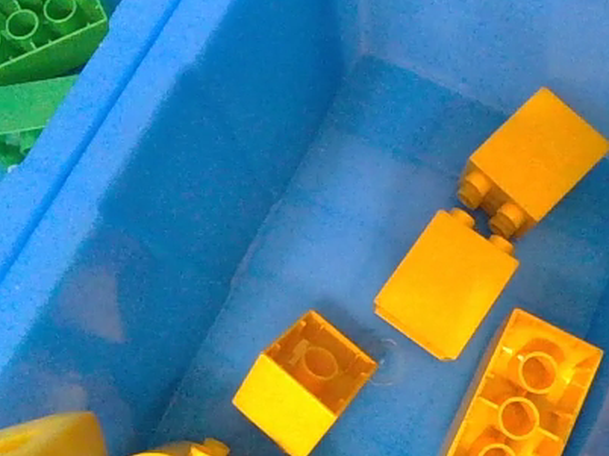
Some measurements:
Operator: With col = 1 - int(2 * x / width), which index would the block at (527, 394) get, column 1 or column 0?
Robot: column 0
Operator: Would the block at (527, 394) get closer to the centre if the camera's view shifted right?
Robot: yes
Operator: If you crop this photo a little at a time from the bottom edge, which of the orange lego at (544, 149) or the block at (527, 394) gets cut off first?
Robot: the block
